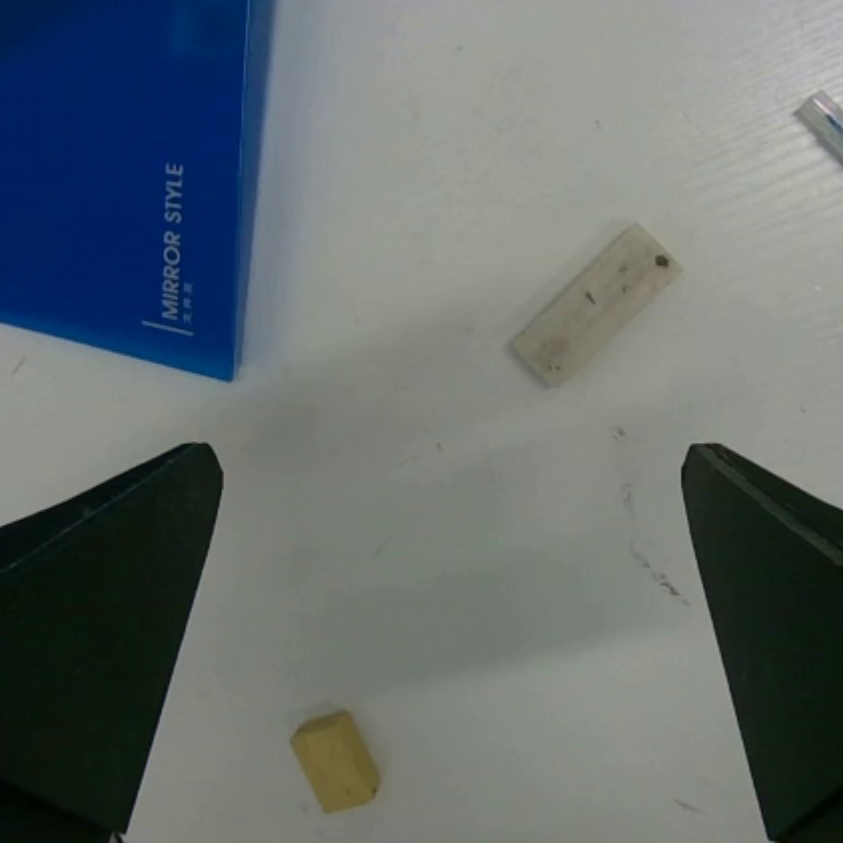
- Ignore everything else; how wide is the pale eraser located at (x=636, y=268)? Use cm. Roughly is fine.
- 2 cm.
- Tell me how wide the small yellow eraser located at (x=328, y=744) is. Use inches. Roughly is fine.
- 1 in.
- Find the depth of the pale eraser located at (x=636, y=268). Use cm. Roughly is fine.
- 23 cm.
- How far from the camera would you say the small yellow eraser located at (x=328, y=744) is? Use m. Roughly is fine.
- 0.29 m.
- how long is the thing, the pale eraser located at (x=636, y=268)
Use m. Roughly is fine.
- 0.05 m.
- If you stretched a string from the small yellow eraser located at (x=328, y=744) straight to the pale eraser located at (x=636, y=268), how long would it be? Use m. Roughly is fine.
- 0.20 m.
